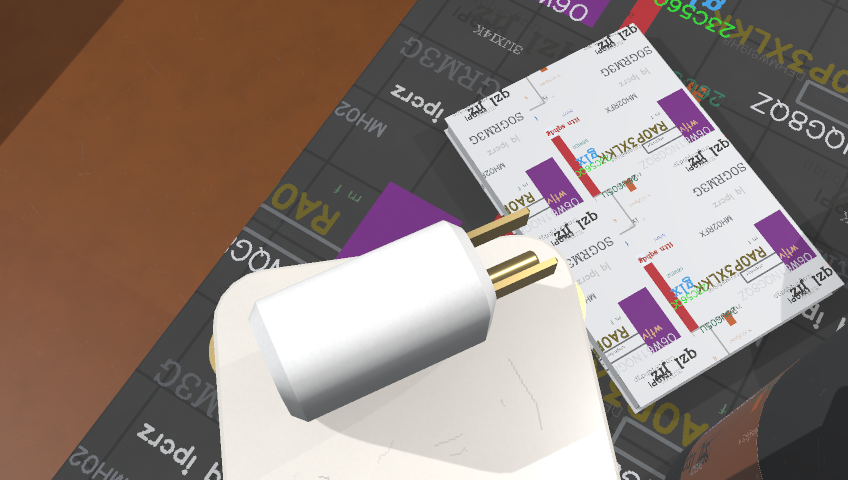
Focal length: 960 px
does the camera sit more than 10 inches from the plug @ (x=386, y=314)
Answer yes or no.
No.
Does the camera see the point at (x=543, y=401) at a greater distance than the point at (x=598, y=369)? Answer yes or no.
No.
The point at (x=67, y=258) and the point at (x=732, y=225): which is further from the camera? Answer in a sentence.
For the point at (x=67, y=258) versus the point at (x=732, y=225), the deeper object is the point at (x=67, y=258).
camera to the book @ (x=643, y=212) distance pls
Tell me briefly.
The book @ (x=643, y=212) is at a depth of 21.4 inches.
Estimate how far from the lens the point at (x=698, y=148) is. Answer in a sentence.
From the lens, the point at (x=698, y=148) is about 22.0 inches away.
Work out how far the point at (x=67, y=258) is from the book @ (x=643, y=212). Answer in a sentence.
The segment joining the point at (x=67, y=258) and the book @ (x=643, y=212) has a length of 43.3 inches.
